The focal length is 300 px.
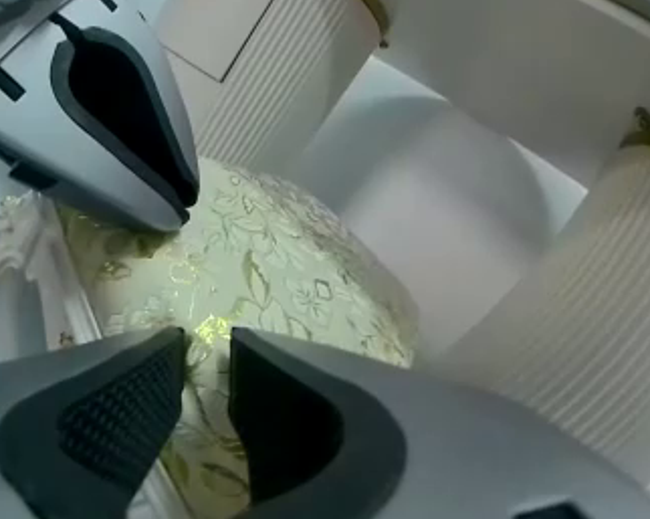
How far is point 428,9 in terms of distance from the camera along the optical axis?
1.158 ft

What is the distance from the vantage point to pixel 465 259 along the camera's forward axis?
0.72 m

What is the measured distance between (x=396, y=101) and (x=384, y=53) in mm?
144

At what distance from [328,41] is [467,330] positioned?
645 mm

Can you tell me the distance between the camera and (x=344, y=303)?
0.18 meters

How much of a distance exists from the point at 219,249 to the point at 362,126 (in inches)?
30.83

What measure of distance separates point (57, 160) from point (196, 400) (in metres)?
0.10

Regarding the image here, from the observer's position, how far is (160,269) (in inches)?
4.76

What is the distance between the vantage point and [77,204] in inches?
3.48

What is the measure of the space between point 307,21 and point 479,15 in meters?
0.23

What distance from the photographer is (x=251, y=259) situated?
152mm

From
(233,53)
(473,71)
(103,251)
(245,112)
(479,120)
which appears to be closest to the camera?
(103,251)

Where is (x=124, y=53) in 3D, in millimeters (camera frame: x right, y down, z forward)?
(-81, -87, 90)

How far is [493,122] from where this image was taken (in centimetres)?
63.0

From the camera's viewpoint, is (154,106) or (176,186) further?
(176,186)

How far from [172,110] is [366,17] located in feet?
1.50

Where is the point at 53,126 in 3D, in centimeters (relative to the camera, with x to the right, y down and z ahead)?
(-8.6, -4.0, 6.5)

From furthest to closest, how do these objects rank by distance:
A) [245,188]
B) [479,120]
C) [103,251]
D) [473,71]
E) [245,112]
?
[479,120] → [473,71] → [245,112] → [245,188] → [103,251]

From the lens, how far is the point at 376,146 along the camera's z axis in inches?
31.71

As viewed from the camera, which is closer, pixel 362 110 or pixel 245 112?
pixel 245 112

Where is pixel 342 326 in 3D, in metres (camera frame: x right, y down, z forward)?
(0.010, 0.035, 0.170)

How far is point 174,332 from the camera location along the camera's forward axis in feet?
0.34

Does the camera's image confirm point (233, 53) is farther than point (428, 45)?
No
